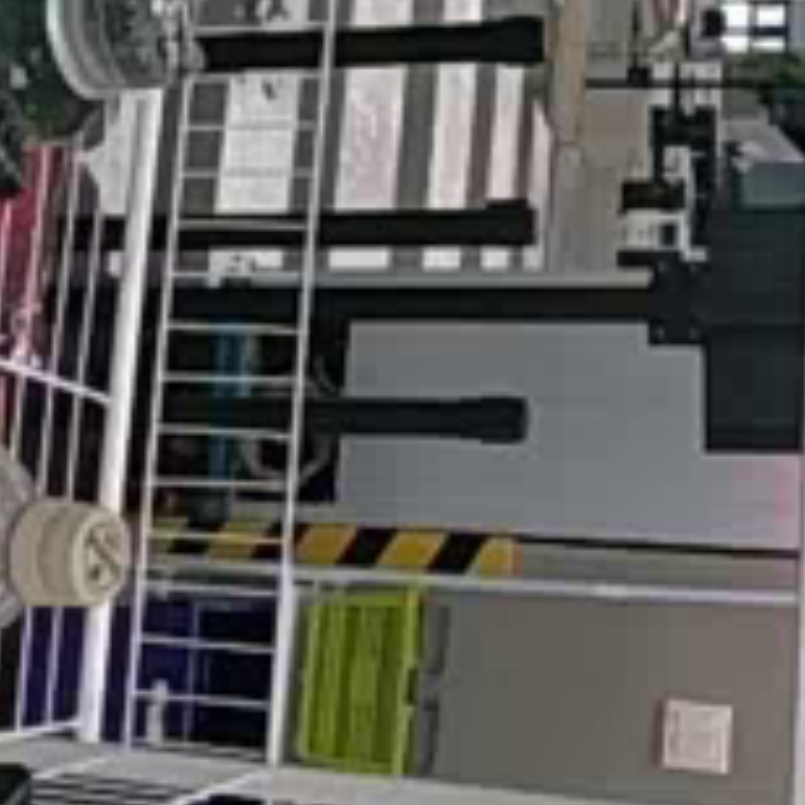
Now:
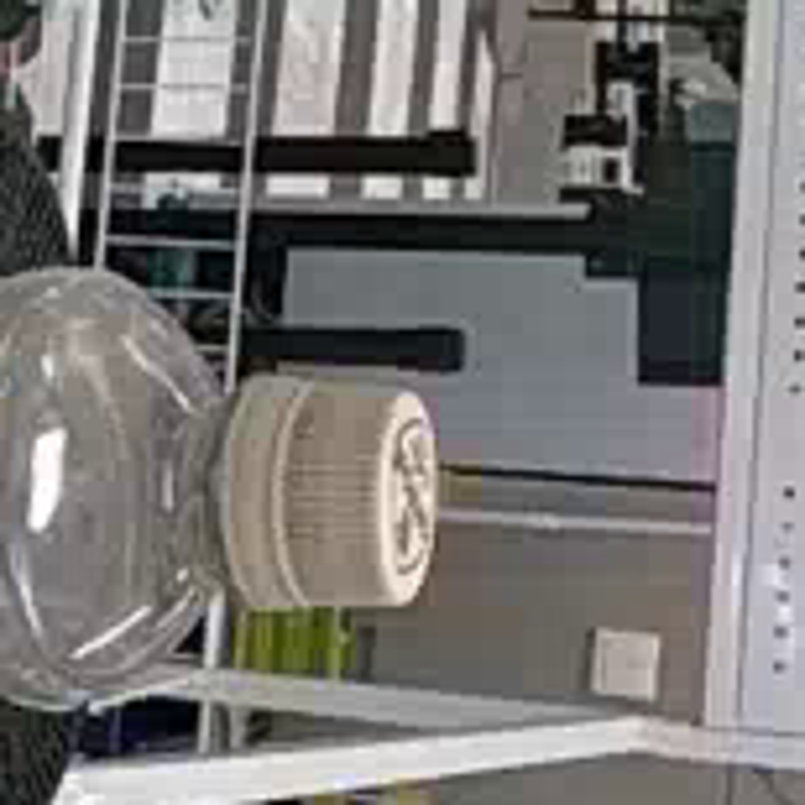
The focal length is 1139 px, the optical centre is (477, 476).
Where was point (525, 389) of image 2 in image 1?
[589, 457]
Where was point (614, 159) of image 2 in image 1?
[671, 223]
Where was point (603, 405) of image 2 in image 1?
[670, 472]
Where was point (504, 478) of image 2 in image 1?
[568, 546]
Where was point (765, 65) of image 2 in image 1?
out of view
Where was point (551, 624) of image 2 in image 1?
[620, 694]
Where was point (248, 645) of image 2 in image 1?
[311, 729]
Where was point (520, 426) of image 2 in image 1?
[584, 494]
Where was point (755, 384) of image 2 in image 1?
out of view
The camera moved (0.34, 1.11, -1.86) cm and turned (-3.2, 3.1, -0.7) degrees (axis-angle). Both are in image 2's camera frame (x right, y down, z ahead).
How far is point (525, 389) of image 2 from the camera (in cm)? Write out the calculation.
In image 1: (589, 457)
Lens distortion: small
Without the rotation = (589, 457) rotated by (3.2, -3.1, 0.7) degrees = (528, 394)
Disparity in y = 394 - 389 = 5 px, too small to triangulate
Depth ≈ 224.0 cm
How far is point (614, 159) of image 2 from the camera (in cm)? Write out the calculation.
In image 1: (671, 223)
Lens distortion: small
Without the rotation = (671, 223) rotated by (3.2, -3.1, 0.7) degrees = (614, 160)
Disparity in y = 160 - 159 = 1 px, too small to triangulate
Depth ≈ 837.6 cm
